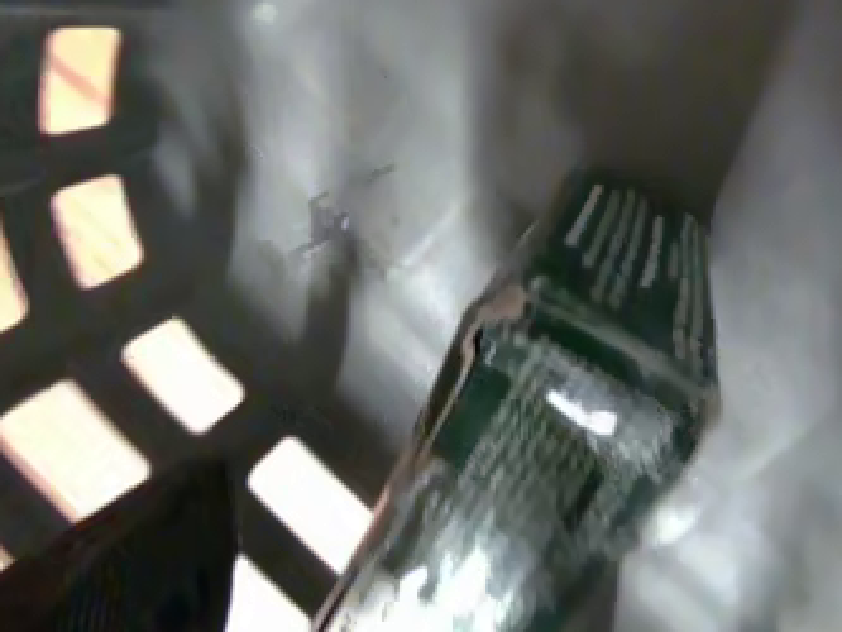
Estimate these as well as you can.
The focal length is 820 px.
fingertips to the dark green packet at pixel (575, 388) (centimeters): 2
